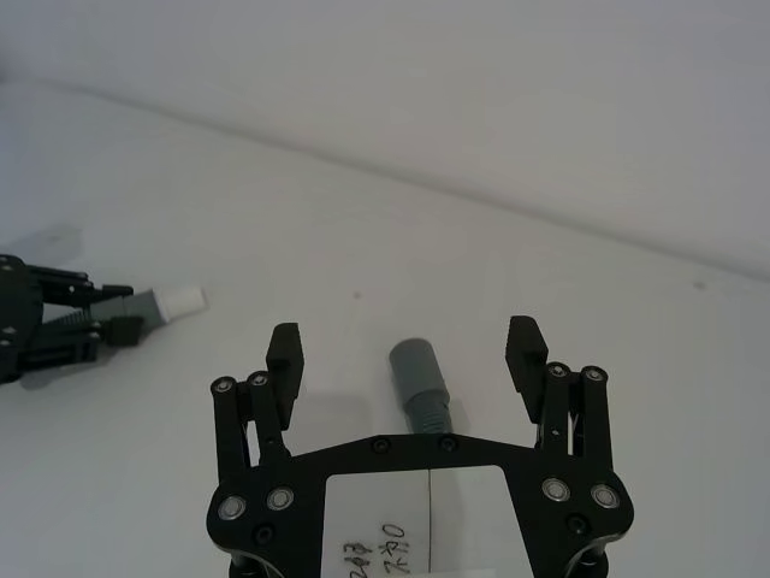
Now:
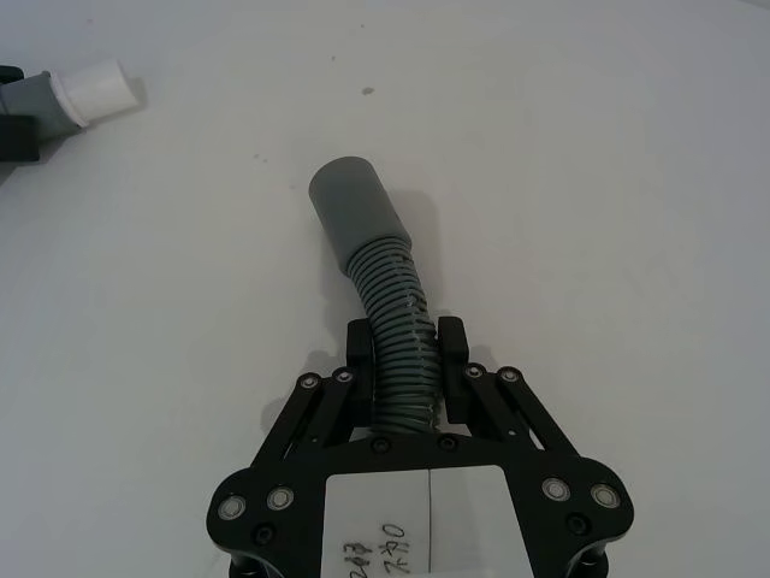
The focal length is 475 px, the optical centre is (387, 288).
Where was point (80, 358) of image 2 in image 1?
[167, 477]
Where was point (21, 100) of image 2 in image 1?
[134, 306]
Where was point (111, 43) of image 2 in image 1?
[184, 268]
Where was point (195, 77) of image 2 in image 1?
[242, 290]
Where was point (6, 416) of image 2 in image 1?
[114, 521]
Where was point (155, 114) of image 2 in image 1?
[216, 314]
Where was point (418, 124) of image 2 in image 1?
[389, 319]
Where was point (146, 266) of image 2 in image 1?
hidden
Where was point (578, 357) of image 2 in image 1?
hidden
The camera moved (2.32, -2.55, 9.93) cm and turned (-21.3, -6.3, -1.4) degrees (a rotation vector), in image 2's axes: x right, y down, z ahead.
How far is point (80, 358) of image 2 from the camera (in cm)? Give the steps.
Same point in image 1: (167, 477)
Lens distortion: small
Without the rotation = (167, 477) rotated by (21.3, 6.3, 1.4) degrees = (238, 283)
Shift in x = 238 - 80 = 158 px
Pixels from centre = 238 - 387 = -149 px
Depth = (focal length * move right - pixels from centre * move ahead) / shift = (475 * 2.32 - (-149) * 9.93) / 158 = (1102 - (-1479.57)) / 158 = 2581.57 / 158 = 16.3 cm
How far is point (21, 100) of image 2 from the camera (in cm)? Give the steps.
Same point in image 1: (134, 306)
Lens distortion: small
Without the rotation = (134, 306) rotated by (21.3, 6.3, 1.4) degrees = (187, 121)
Shift in x = 187 - 21 = 166 px
Pixels from centre = 187 - 387 = -200 px
Depth = (focal length * move right - pixels from centre * move ahead) / shift = (475 * 2.32 - (-200) * 9.93) / 166 = (1102 - (-1986)) / 166 = 3088 / 166 = 18.6 cm
